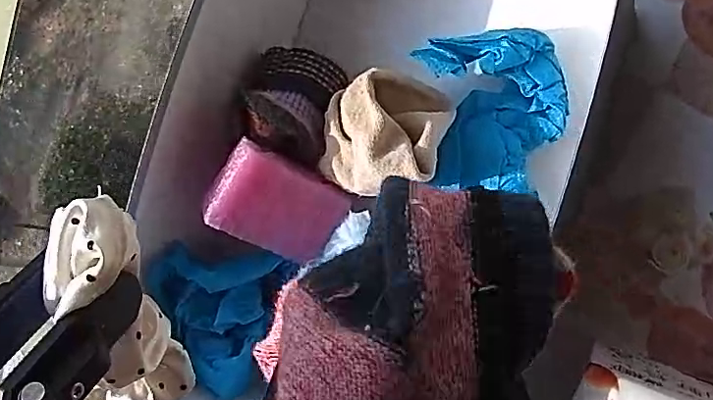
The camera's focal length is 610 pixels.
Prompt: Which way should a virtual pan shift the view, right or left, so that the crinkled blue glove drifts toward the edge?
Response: left

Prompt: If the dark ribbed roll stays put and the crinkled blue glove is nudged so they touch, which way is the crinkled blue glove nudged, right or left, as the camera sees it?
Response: left

